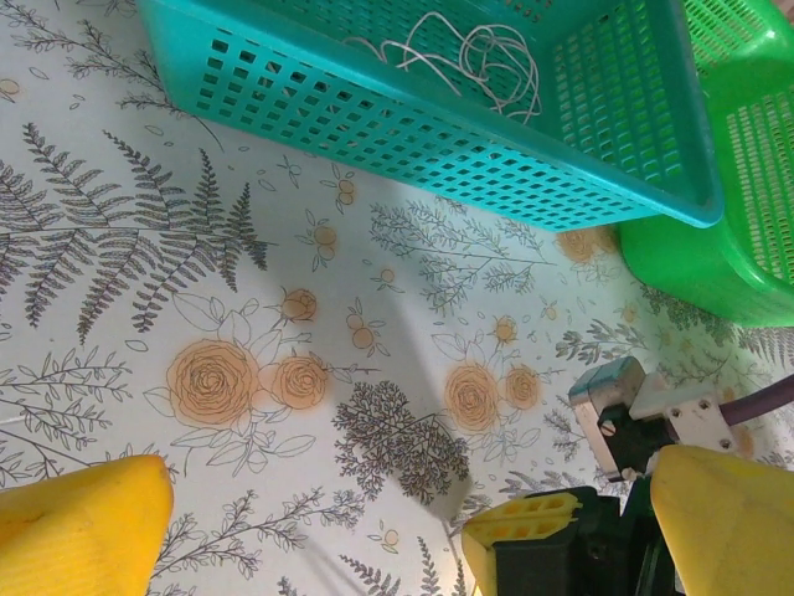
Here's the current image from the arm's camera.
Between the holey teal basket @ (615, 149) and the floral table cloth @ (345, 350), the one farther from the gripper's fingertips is the holey teal basket.
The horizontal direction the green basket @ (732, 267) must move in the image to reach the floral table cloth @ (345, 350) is left.
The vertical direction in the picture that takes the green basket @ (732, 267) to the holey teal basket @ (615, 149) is up.
